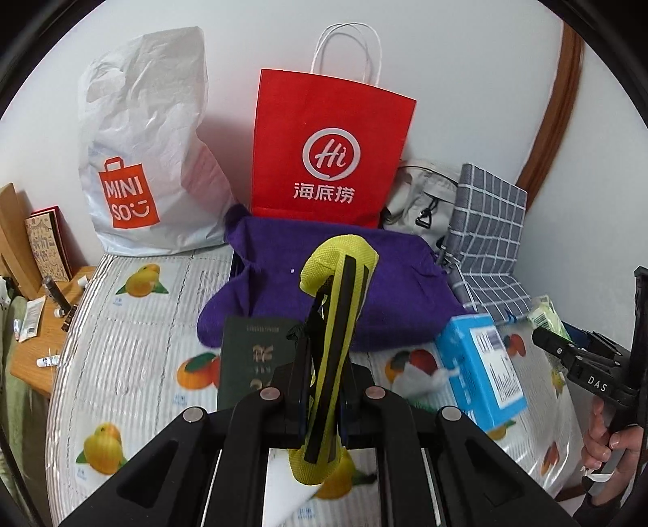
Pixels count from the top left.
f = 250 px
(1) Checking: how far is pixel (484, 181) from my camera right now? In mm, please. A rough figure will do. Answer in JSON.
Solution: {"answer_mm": 352}
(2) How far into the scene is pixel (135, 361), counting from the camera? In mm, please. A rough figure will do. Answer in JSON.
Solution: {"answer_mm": 224}
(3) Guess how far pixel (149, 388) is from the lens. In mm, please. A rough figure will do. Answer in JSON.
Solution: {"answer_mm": 209}
